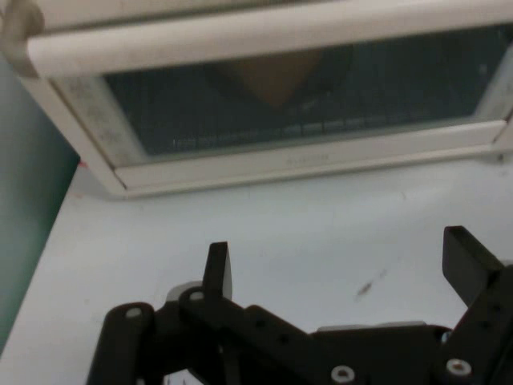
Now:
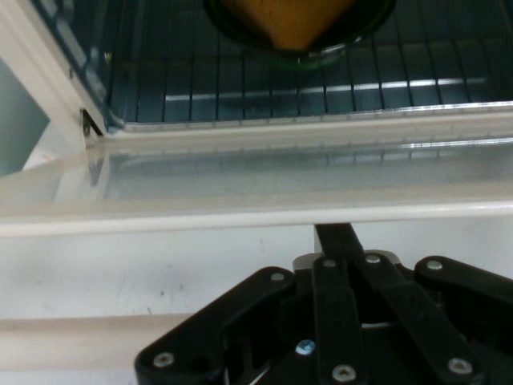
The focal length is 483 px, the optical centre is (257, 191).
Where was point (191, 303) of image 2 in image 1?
hidden
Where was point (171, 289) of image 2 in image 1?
hidden
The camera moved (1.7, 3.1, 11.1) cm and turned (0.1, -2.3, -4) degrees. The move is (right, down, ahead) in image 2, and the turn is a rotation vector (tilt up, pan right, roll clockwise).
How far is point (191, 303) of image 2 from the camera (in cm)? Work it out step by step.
Same point in image 1: hidden, so can't triangulate
Estimated depth ≈ 38.6 cm
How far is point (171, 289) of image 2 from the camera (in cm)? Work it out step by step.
Same point in image 1: hidden, so can't triangulate
Estimated depth ≈ 39.3 cm
